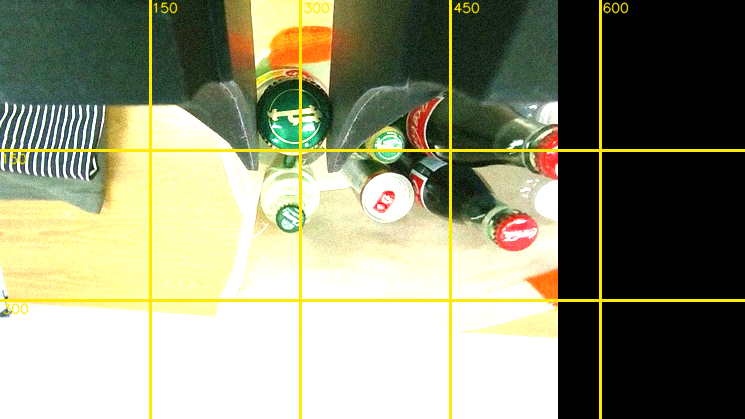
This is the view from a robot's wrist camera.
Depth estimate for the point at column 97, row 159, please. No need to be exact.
44 cm

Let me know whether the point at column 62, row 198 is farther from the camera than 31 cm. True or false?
true

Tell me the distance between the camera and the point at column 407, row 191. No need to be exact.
34 cm

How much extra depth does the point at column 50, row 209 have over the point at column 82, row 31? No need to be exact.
47 cm

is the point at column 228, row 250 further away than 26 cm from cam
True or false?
true

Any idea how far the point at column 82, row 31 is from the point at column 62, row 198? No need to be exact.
52 cm

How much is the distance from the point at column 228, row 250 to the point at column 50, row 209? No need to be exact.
27 cm

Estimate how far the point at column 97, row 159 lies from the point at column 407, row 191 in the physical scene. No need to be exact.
37 cm

